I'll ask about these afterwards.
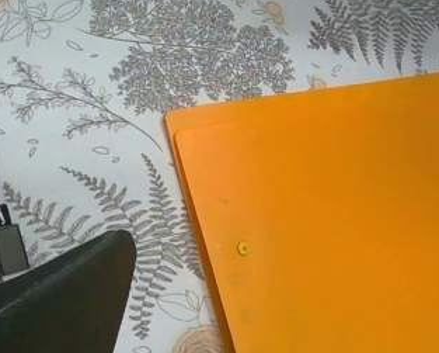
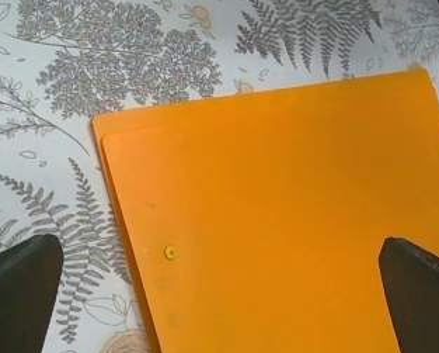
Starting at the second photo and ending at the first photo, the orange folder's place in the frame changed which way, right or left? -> right
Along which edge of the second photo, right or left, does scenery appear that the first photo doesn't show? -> right
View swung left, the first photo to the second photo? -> no
